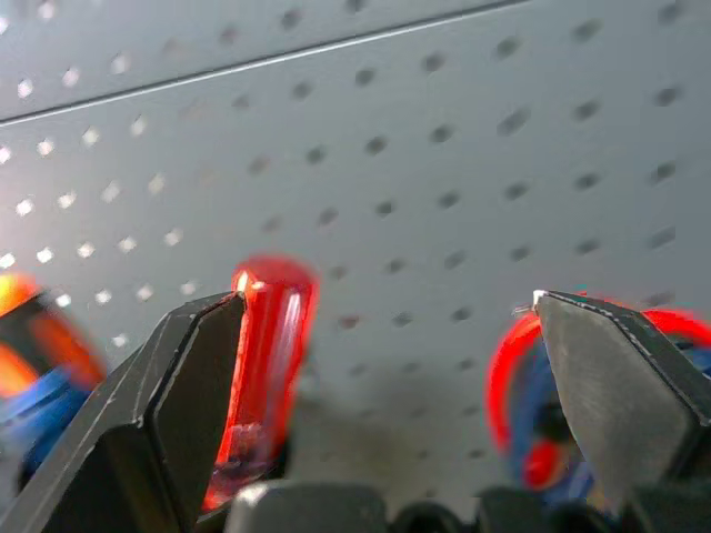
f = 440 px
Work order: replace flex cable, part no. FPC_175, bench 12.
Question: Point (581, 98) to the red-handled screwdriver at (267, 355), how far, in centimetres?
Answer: 12.9 centimetres.

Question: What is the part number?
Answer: The part number is FPC_175.

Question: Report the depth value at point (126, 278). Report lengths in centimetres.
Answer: 20.9 centimetres.

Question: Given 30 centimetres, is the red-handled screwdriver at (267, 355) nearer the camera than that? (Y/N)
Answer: Y.

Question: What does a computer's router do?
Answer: A router passes data between networks, such as a home network and the internet.

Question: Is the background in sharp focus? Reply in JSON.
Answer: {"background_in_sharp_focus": false}

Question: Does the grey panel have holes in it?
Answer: Yes, the grey panel is dotted with rows of small holes.

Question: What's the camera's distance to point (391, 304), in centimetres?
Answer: 18.2 centimetres.

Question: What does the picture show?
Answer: Two dark gripper fingers are in front of a grey perforated panel, with a shiny red translucent handle by the left finger and blurry red, blue and orange objects at the sides.

